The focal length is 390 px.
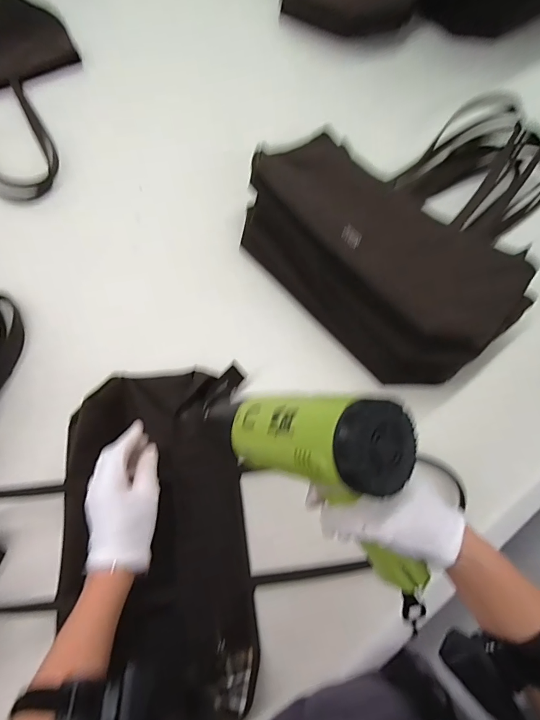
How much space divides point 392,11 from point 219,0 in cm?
38.2

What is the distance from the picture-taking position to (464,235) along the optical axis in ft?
1.96

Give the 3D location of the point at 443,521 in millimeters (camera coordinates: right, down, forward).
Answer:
(133, 125, 288)

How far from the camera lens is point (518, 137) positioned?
25.46 inches

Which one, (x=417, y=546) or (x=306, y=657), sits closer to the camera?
(x=417, y=546)

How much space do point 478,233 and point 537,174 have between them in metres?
0.18

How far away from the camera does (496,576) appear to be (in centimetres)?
28.1

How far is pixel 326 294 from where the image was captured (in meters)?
0.54

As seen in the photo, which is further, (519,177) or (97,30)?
(97,30)

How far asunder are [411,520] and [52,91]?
3.058 ft

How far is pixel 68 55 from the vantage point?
79.8 cm

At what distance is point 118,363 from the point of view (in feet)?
1.92

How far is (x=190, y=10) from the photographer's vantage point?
2.925 ft

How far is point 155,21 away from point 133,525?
1030 mm

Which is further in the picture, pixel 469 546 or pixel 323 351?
pixel 323 351

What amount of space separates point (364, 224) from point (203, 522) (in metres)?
0.53

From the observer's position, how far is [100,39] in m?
0.84

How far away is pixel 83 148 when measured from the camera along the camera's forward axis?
27.80 inches

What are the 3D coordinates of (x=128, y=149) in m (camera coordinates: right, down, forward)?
(-0.251, -0.372, 0.713)

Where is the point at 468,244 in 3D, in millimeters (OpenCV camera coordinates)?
(297, -169, 586)

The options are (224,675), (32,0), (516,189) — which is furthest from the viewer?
(32,0)

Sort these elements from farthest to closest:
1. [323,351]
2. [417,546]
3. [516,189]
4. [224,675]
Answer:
[516,189] > [323,351] > [224,675] > [417,546]

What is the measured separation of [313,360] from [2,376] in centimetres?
43.4
